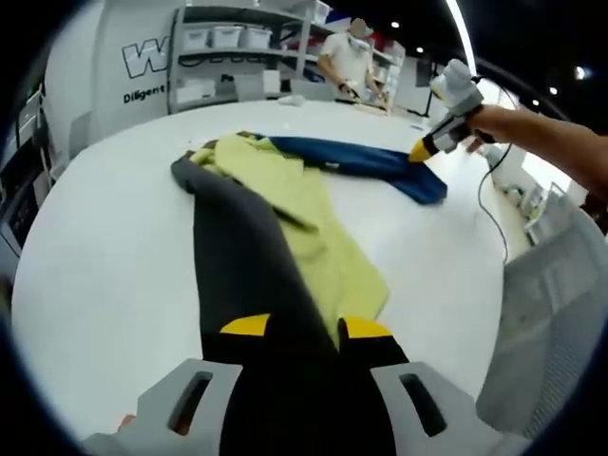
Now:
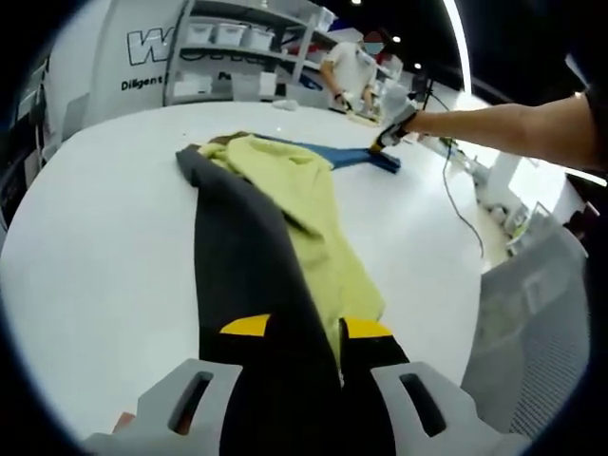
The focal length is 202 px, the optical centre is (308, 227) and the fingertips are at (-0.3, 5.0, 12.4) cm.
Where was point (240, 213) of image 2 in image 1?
[232, 214]
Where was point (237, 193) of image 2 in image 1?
[226, 195]
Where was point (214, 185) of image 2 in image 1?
[204, 190]
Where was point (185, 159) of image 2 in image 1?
[178, 167]
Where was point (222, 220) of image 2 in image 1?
[217, 224]
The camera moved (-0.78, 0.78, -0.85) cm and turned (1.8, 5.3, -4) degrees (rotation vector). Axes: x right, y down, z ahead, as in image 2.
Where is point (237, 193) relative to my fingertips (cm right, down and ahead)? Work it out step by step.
In image 1: (226, 195)
Lens distortion: too large to triangulate
Depth ≈ 17.0 cm
Right of the camera ≈ -6.3 cm
Down from the camera ≈ -3.0 cm
Offset = (right, down, depth) − fingertips = (-6.3, -3.0, 17.0) − (-0.3, 5.0, 12.4) = (-6.0, -8.0, 4.6) cm
Is that point where the fingertips would close? no
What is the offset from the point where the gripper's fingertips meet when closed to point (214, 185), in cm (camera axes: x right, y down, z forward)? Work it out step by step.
In image 1: (204, 190)
Lens distortion: too large to triangulate
Depth ≈ 18.4 cm
Right of the camera ≈ -9.4 cm
Down from the camera ≈ -4.2 cm
Offset = (right, down, depth) − fingertips = (-9.4, -4.2, 18.4) − (-0.3, 5.0, 12.4) = (-9.1, -9.2, 6.0) cm
Is that point where the fingertips would close? no
